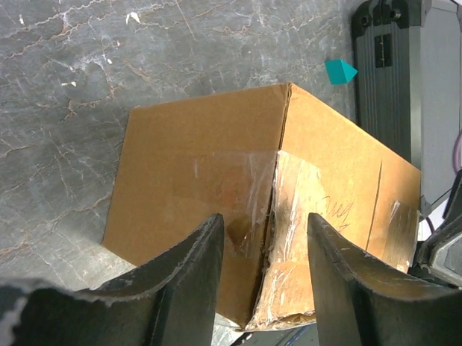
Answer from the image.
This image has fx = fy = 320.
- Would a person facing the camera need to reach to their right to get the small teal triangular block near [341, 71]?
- no
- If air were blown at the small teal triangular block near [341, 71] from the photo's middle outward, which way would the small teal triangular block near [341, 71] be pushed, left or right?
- right
